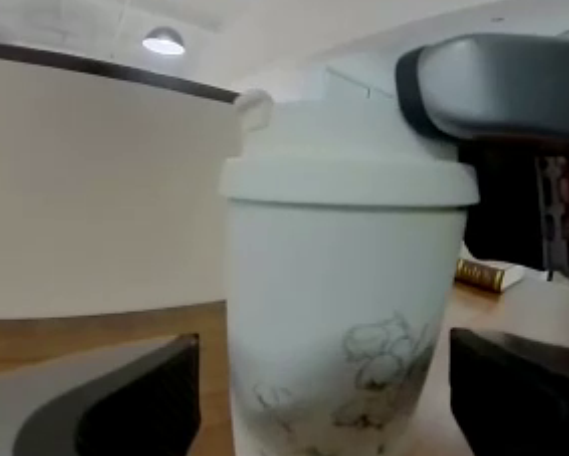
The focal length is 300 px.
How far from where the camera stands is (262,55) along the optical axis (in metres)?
3.794

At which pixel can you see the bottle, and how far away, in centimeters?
(336,362), 7.7 centimeters

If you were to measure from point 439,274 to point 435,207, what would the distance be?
0.065ft

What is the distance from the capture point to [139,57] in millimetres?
4916

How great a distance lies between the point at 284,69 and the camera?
3.602 meters

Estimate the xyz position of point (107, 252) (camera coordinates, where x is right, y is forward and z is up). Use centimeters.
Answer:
(-20.0, 33.2, -3.0)

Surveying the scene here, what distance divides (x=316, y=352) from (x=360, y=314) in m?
0.017

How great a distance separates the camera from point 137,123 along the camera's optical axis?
0.320 meters

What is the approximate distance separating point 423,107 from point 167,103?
1.128 ft

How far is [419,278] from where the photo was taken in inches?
2.75

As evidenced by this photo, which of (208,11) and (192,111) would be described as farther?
(208,11)

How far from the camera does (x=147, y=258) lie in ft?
1.179

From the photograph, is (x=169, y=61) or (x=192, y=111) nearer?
(x=192, y=111)

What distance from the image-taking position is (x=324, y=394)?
7.7 cm

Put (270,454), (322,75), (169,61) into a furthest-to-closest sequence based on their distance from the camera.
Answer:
(169,61) → (322,75) → (270,454)

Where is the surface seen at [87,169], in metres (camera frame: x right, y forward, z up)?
(-0.212, 0.302, 0.057)

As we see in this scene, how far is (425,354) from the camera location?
0.080m

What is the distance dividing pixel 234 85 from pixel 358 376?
200.68 inches
